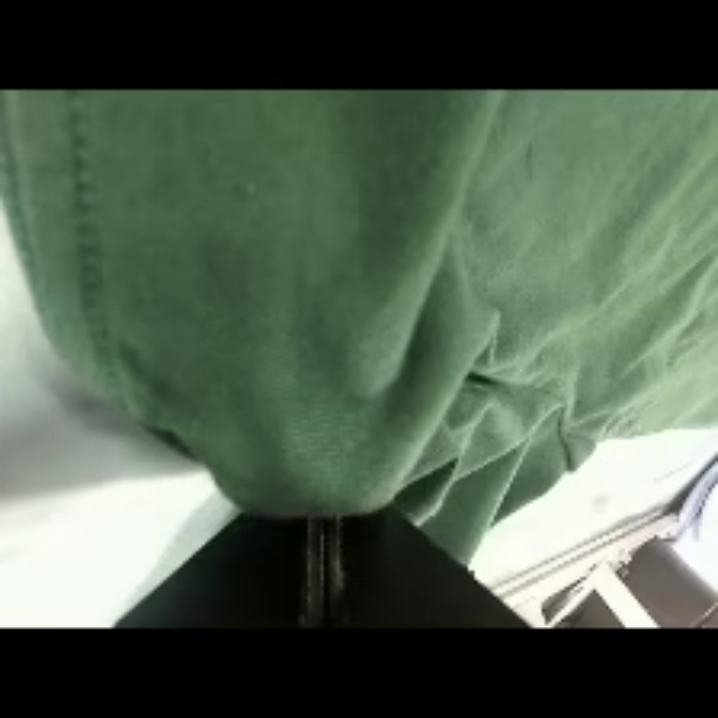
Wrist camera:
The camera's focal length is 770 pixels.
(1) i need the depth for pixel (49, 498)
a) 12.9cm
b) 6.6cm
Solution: a)
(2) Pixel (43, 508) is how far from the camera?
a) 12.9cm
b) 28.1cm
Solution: a)
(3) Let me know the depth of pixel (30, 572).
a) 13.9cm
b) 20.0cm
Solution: a)
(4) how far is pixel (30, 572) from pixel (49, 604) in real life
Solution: 1.4cm.
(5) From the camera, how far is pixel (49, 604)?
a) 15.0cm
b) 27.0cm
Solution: a)
